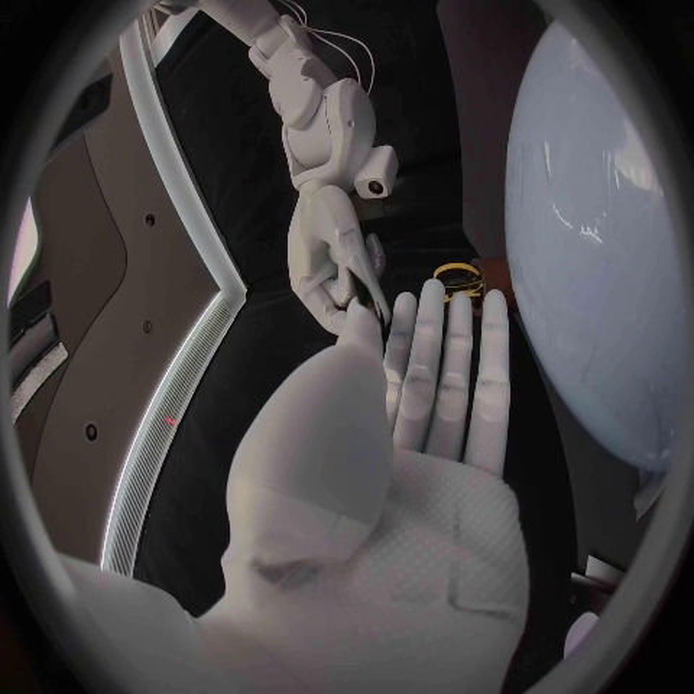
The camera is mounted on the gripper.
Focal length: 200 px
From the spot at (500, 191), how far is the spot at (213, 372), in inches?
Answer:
63.0 inches
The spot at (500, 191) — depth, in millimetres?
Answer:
298 millimetres
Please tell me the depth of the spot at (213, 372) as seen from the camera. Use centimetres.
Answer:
117.4 centimetres
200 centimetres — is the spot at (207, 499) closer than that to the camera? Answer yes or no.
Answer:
Yes
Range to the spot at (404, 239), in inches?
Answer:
46.8 inches
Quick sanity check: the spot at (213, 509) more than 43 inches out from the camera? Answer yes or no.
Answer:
No
